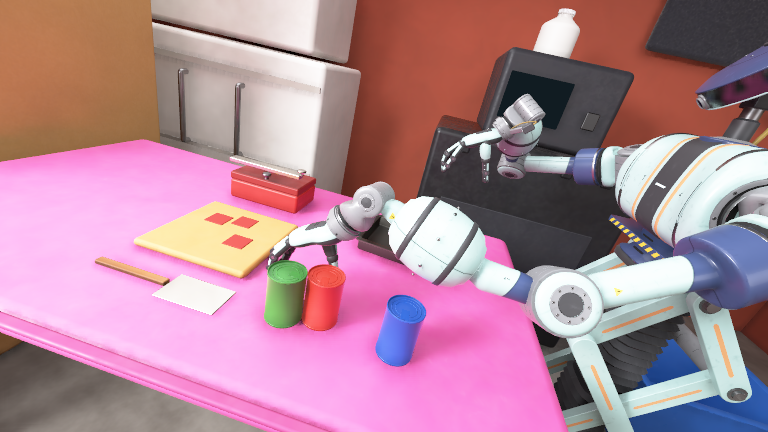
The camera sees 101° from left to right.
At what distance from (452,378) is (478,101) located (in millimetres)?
2137

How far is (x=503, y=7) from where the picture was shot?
206.3 cm

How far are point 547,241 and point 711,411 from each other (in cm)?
84.1

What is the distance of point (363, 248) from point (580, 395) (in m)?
0.68

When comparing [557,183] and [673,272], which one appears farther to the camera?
[557,183]

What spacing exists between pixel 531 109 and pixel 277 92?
1.41 m

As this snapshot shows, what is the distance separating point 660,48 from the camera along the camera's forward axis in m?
1.90

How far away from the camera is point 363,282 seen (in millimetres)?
738

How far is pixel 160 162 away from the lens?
43.74 inches

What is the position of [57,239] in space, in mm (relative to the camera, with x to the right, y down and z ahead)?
(-663, 48, 649)

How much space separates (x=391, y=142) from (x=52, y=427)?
2.25 m

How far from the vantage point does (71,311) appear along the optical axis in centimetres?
50.7

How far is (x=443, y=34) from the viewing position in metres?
2.19

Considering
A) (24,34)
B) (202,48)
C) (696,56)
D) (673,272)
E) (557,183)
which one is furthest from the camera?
(696,56)

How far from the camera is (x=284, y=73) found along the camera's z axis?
170.4cm

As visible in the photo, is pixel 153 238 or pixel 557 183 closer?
pixel 153 238

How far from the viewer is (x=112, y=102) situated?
4.269ft

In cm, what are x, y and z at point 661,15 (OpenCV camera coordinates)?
(161.5, -116.7, 186.1)

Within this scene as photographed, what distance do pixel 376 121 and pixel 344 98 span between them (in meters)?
0.46

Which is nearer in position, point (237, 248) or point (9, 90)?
point (237, 248)

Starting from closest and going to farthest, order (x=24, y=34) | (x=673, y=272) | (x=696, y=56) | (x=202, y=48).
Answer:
1. (x=673, y=272)
2. (x=24, y=34)
3. (x=202, y=48)
4. (x=696, y=56)

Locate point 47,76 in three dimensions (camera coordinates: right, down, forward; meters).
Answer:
(-1.128, -0.468, 1.072)

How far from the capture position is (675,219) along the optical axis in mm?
590
